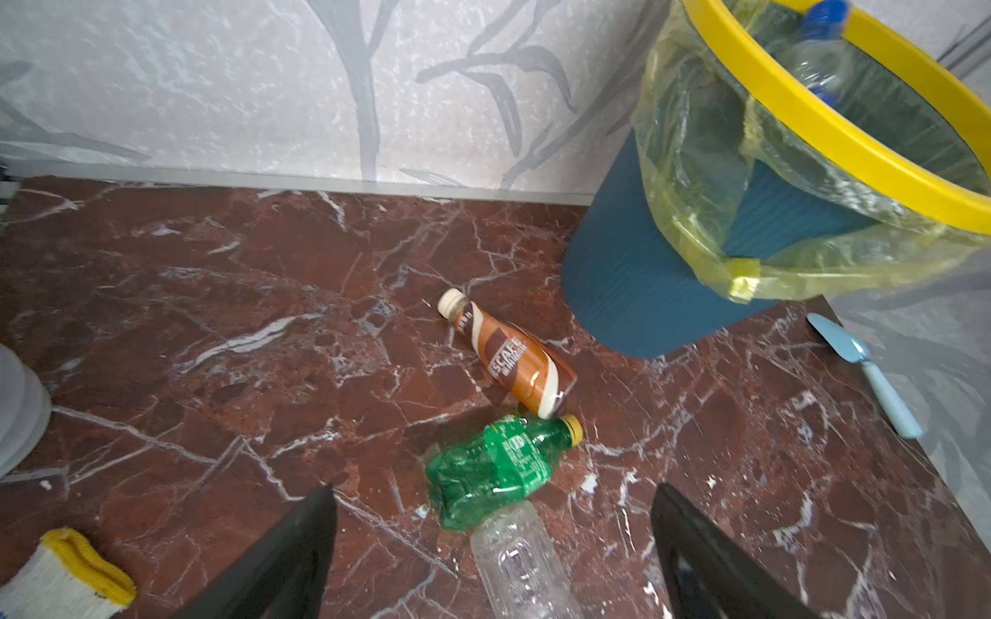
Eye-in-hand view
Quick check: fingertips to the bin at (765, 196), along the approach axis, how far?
17.0 cm.

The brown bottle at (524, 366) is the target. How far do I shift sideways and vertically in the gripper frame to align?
Right: 3.4 cm, down: 11.5 cm.

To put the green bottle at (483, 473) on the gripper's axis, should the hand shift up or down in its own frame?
Down.

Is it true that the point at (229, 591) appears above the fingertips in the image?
No.

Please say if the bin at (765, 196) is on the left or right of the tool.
Right.

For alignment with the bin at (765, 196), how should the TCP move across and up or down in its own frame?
Right: 18.1 cm, up: 4.7 cm.

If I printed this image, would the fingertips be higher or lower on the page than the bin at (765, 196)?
Lower.

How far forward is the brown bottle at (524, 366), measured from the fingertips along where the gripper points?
22.2 cm.

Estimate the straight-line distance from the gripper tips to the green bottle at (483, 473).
22.7 cm.

